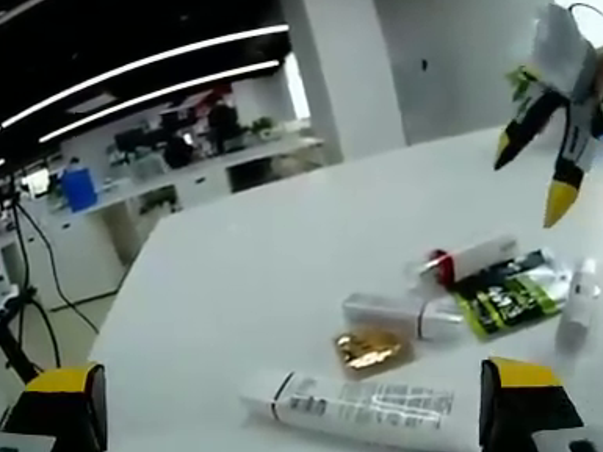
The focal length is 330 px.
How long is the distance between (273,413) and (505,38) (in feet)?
9.58

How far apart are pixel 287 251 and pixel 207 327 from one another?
0.22m

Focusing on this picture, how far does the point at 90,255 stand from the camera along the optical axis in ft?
7.32

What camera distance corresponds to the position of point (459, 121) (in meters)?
2.82

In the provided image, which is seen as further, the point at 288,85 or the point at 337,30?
the point at 288,85

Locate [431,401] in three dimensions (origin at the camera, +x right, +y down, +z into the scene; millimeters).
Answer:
(92, 121, 194)

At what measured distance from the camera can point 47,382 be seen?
0.231ft

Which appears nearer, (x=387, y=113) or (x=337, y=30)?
(x=337, y=30)

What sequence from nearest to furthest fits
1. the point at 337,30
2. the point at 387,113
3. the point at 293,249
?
the point at 293,249
the point at 337,30
the point at 387,113

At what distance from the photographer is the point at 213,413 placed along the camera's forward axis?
0.25m

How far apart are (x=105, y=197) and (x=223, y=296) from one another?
260.4 centimetres

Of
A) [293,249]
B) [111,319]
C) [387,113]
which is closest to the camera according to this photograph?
[111,319]

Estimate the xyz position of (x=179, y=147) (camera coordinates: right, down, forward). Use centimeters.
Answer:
(-161.8, -104.7, 411.6)

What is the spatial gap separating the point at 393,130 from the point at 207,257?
8.907 feet

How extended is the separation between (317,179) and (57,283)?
2.32m

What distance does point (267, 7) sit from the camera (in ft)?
11.58

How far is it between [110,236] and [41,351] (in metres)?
1.19

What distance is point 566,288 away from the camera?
0.876 feet

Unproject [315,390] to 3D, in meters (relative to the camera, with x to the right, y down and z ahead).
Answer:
(0.012, 0.122, 0.225)

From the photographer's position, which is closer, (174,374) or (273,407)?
(273,407)

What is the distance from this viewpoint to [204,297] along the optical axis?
1.525 ft

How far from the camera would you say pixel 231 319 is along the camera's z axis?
0.40 metres

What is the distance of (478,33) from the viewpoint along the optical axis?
218.8 cm
